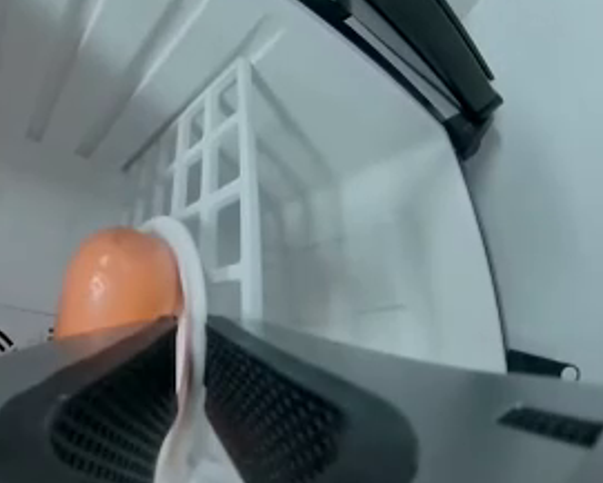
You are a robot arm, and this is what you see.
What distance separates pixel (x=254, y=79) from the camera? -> 6.6 inches.
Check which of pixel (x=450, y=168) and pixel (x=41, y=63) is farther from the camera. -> Pixel (x=450, y=168).
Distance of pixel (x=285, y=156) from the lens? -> 10.0 inches.
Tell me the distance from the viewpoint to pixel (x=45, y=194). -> 7.9 inches.
